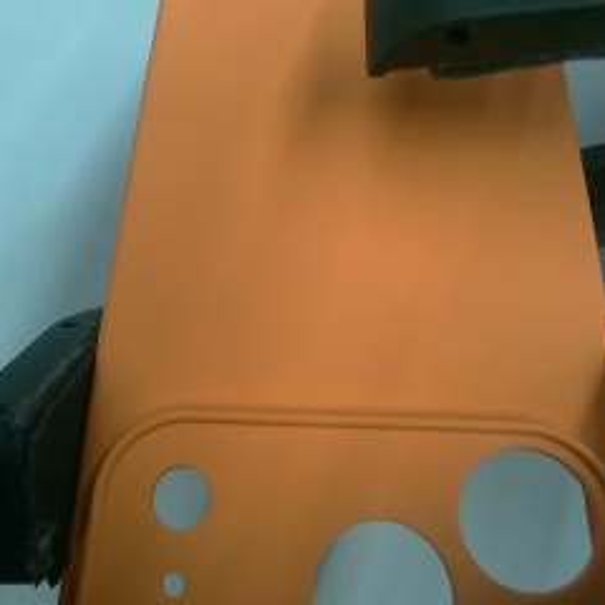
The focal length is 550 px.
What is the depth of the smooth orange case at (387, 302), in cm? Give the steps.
Actual size ≈ 6.8 cm
Edges: (107, 302), (603, 302)
Size in the image = 603 - 107 = 496 px
Depth = focal length * actual size / size in the image = 550 * 6.8 / 496 = 7.5 cm
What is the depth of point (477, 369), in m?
0.07
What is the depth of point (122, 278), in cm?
7.6
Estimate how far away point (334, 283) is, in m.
0.07
